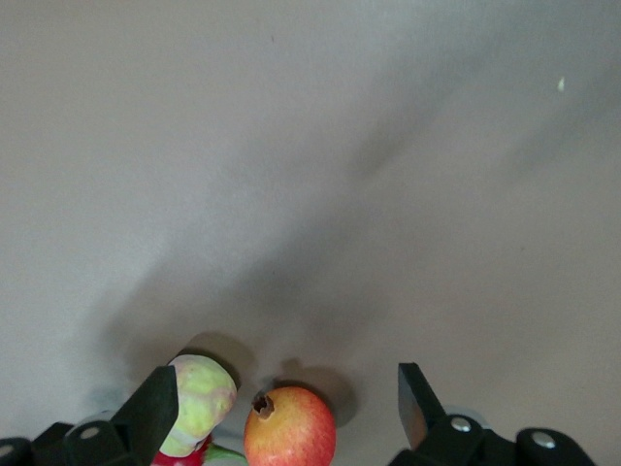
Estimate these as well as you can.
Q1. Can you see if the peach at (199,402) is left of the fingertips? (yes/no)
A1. Yes

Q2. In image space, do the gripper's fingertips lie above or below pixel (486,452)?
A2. Above

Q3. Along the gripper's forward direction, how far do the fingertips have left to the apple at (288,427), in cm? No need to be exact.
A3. Approx. 11 centimetres

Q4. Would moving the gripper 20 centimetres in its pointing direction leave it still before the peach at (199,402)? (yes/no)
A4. No

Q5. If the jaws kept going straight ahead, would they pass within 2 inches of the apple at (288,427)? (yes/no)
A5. No

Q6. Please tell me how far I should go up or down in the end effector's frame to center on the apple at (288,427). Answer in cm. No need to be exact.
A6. Down by 10 centimetres

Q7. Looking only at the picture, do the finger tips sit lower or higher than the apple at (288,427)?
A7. Higher

